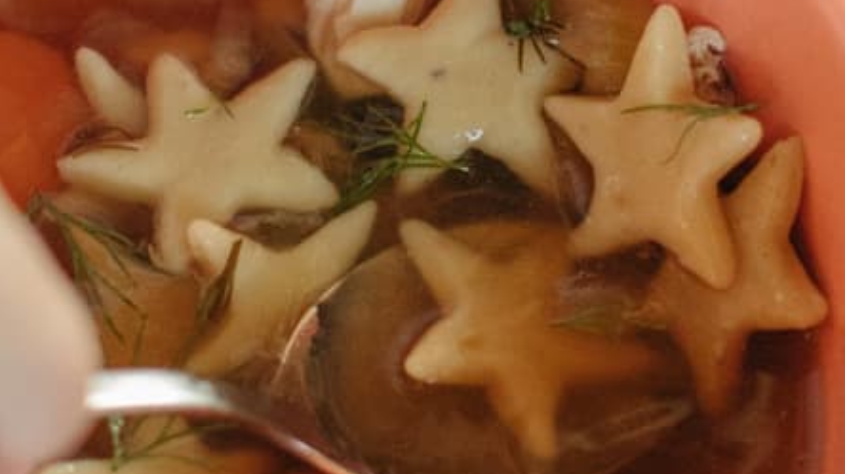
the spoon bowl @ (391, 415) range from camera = 45.1 centimeters.
